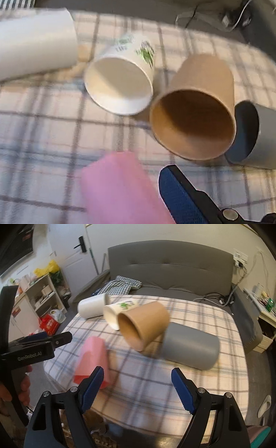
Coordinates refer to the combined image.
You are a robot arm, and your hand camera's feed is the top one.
**Question:** How far away from the viewer does the spot at (36, 60) sit in centimetres? Just the number.
**Answer:** 21.4

**Question:** whats closer to the camera the spot at (0, 222) or the spot at (29, 182)
**Answer:** spot at (0, 222)

**Question:** Which is closest to the camera between the plaid-covered table at pixel (16, 145) and the spot at (209, 202)?
**Answer:** spot at (209, 202)

**Question:** Is it the case that the spot at (41, 209) is closer to the camera than the spot at (208, 122)?
**Answer:** yes

**Question:** What distance separates the spot at (217, 198) from the camera in centimetres? Just the number.
**Answer:** 22.6

